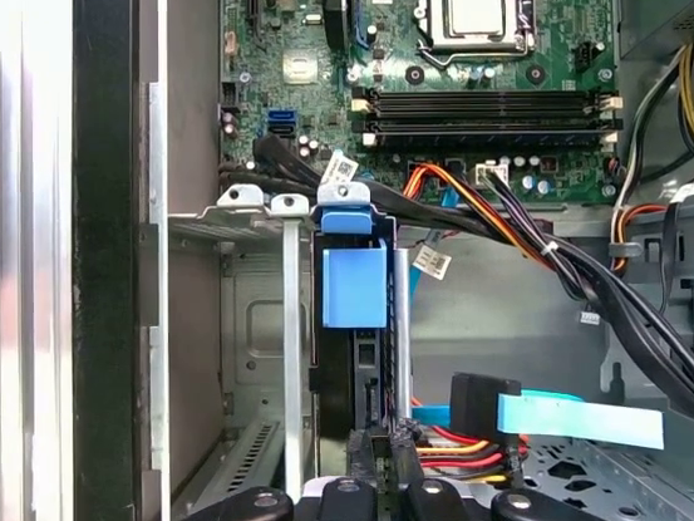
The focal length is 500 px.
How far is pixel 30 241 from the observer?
32.5cm

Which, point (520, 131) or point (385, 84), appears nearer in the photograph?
point (520, 131)

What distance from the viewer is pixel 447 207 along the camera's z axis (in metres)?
0.257

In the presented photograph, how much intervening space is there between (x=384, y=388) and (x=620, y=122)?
0.224 m

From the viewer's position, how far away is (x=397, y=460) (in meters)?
0.141

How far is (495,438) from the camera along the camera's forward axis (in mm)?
173

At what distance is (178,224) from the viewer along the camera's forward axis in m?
0.185

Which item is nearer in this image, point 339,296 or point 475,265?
point 339,296

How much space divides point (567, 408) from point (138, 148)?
6.69 inches

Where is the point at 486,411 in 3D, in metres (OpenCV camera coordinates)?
(0.050, 0.054, 0.178)

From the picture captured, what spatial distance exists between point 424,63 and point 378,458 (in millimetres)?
240

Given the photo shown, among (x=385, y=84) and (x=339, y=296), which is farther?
(x=385, y=84)

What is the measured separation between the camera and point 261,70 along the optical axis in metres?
0.305

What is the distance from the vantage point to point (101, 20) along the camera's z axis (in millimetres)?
148

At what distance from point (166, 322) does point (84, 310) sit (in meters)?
0.023

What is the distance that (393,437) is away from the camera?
160 millimetres

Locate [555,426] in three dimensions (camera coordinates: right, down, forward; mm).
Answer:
(76, 60, 179)
